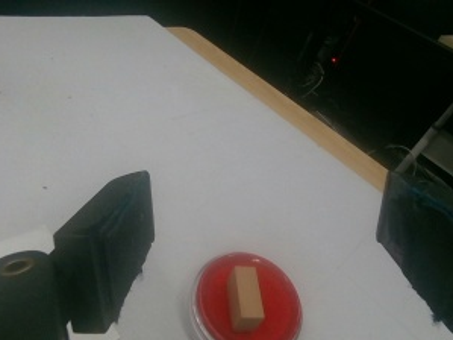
Input: What depth would a depth sensor at the camera report for the block?
[A] 8 in
[B] 15 in
Output: [A] 8 in
Input: Is the block's width under 1.9 in?
[A] Yes
[B] No
Output: [A] Yes
